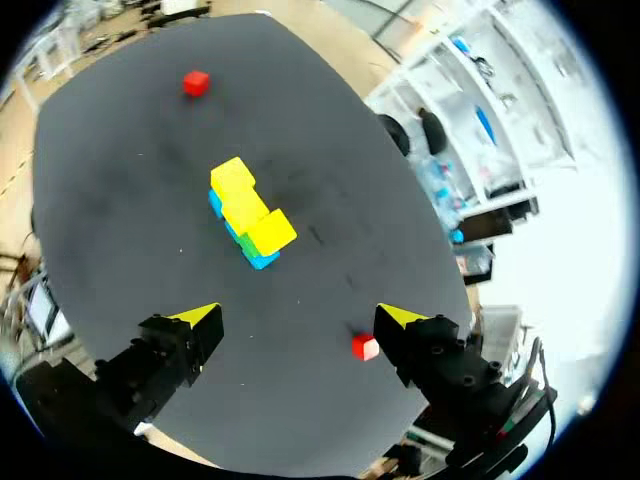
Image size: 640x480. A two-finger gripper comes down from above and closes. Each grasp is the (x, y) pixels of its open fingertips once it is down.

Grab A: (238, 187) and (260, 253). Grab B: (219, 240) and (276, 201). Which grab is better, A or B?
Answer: B

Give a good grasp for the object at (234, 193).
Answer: [[231, 243], [256, 181]]

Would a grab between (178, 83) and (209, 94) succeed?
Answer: Yes

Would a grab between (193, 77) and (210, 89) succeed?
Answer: Yes

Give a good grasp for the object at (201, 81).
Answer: [[182, 83], [209, 91]]

